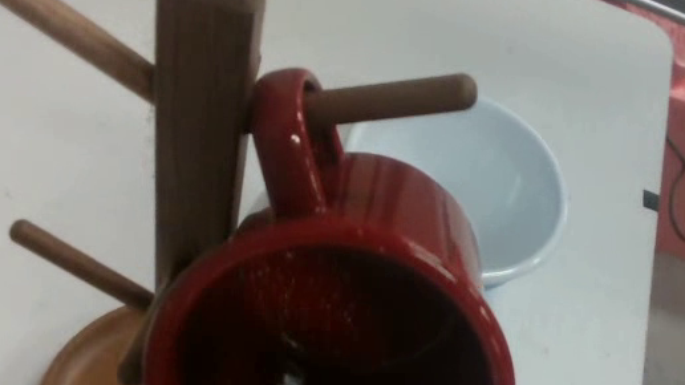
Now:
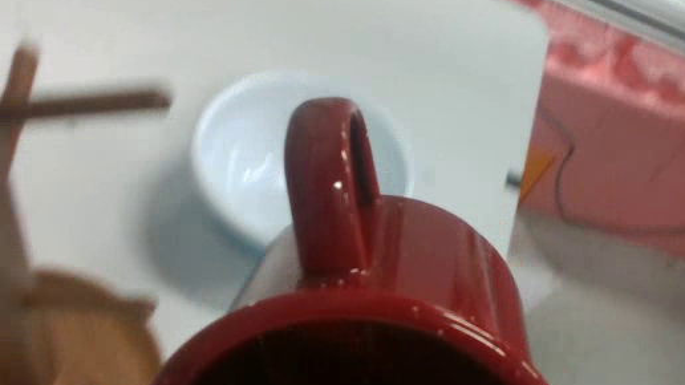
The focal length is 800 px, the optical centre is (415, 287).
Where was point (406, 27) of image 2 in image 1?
[527, 39]
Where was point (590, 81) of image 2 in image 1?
[684, 97]
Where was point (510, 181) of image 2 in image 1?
[646, 203]
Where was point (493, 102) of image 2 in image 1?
[622, 117]
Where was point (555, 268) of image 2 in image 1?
hidden
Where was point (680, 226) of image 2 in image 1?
out of view
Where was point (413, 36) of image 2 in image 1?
[535, 49]
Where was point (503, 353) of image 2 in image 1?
moved
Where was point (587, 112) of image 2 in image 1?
[679, 132]
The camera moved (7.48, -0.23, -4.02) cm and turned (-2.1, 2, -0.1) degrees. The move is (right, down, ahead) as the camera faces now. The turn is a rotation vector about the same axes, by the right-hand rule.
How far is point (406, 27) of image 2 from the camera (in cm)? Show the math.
Same point in image 1: (527, 39)
Lens distortion: small
Without the rotation = (527, 39) rotated by (2.1, -2, 0.1) degrees = (500, 8)
Parallax in x = 500 - 406 = 94 px
Pixels from centre = 500 - 415 = 85 px
Depth = (focal length · move right - pixels from centre · move ahead) / parallax = (800 · 7.48 - 85 · (-4.02)) / 94 = (5984 - (-341.7)) / 94 = 6325.7 / 94 = 67.3 cm
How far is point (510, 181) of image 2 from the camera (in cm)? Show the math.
Same point in image 1: (646, 203)
Lens distortion: small
Without the rotation = (646, 203) rotated by (2.1, -2, 0.1) degrees = (617, 175)
Parallax in x = 617 - 510 = 107 px
Pixels from centre = 617 - 415 = 202 px
Depth = (focal length · move right - pixels from centre · move ahead) / parallax = (800 · 7.48 - 202 · (-4.02)) / 107 = (5984 - (-812.04)) / 107 = 6796.04 / 107 = 63.5 cm
